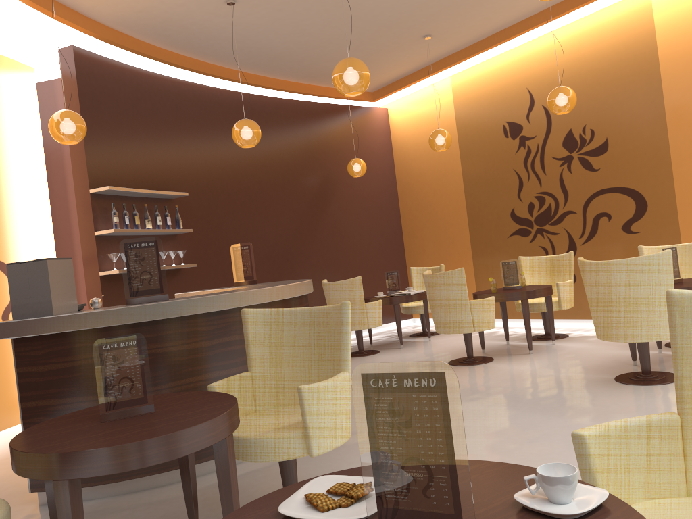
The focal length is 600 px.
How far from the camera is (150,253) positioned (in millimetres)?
3802

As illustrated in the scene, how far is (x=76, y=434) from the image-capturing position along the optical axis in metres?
2.27

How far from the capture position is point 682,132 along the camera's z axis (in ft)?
21.8

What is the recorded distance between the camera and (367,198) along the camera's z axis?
10058 millimetres

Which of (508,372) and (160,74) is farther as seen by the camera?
(160,74)

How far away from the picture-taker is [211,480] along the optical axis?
3608mm

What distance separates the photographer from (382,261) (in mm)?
10137

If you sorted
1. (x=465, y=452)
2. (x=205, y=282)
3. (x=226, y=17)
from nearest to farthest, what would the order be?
(x=465, y=452)
(x=226, y=17)
(x=205, y=282)

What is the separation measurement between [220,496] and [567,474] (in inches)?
60.8

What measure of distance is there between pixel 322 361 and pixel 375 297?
4.86 metres

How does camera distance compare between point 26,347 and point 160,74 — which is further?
point 160,74

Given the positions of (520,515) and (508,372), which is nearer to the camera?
(520,515)

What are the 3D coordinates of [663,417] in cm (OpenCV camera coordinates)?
(88, 44, 166)

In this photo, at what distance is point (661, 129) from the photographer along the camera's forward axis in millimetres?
6804

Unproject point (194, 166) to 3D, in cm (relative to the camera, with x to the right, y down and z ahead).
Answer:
(-196, -120, 776)

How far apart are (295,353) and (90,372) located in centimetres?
124

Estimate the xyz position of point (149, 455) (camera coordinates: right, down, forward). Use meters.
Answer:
(-0.68, 0.68, 2.07)

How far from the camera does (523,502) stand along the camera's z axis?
3.83 feet

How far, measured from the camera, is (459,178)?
9.30 meters

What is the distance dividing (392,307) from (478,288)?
163 cm

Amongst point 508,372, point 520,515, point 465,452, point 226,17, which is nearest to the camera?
point 465,452

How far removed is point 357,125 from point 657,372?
6.48 m

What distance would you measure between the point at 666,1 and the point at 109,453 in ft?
23.8
